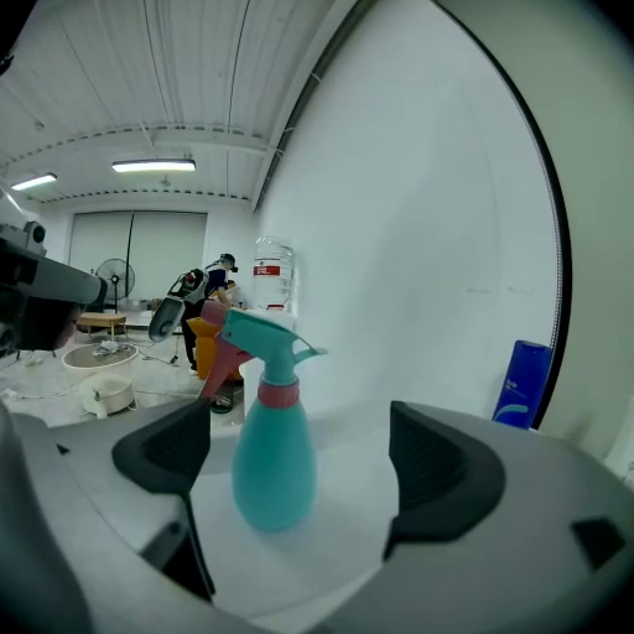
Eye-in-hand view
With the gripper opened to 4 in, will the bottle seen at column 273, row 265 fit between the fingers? no
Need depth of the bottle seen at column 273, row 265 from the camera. It's roughly 106.4 cm from the lens.
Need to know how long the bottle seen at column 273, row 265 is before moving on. Around 43.2 cm long.
